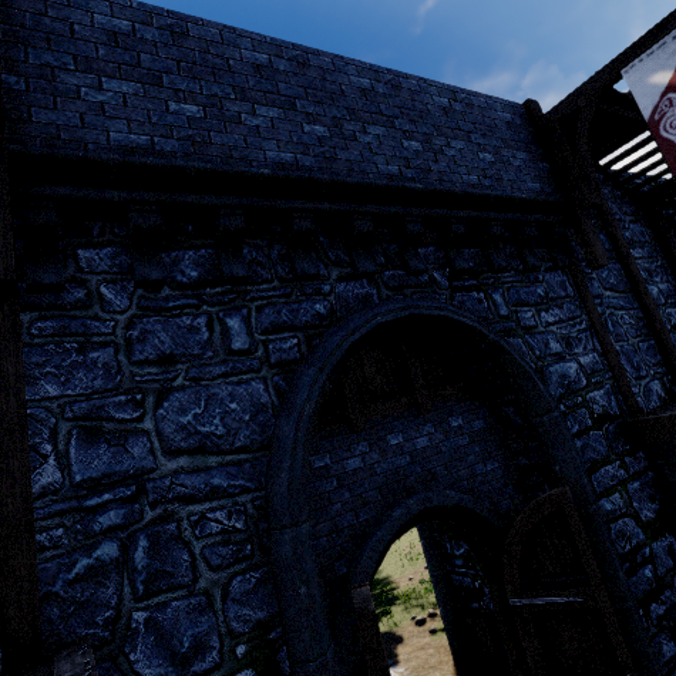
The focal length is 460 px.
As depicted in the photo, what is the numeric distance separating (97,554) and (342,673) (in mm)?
3467

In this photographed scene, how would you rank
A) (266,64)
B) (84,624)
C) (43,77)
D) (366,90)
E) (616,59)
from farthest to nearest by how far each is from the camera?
(616,59)
(366,90)
(266,64)
(43,77)
(84,624)

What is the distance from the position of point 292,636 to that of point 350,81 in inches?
298

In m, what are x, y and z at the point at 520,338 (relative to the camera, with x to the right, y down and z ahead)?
(3.19, -0.04, 8.09)

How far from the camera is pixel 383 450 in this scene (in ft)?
23.4

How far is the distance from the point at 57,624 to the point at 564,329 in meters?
8.66

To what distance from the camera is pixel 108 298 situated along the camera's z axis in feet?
15.8

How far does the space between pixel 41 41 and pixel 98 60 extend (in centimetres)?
57

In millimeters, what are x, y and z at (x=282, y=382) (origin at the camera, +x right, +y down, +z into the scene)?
(-677, 510, 5550)

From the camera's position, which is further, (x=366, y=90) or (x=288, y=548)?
(x=366, y=90)

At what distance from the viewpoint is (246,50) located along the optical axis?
6.23m

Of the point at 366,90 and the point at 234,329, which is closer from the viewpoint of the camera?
the point at 234,329

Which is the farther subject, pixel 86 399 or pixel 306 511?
pixel 306 511

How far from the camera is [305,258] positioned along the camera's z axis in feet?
20.0

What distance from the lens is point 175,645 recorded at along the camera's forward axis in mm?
4279

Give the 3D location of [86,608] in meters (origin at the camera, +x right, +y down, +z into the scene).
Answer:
(-2.16, 2.29, 4.02)

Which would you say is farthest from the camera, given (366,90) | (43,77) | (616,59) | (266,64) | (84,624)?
(616,59)

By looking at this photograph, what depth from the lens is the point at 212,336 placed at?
17.3 ft

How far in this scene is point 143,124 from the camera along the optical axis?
506 cm

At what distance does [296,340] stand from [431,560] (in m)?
7.13

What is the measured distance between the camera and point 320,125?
6.51 meters

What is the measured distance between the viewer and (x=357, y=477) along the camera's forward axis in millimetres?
6789

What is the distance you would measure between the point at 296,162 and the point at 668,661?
9.30 metres
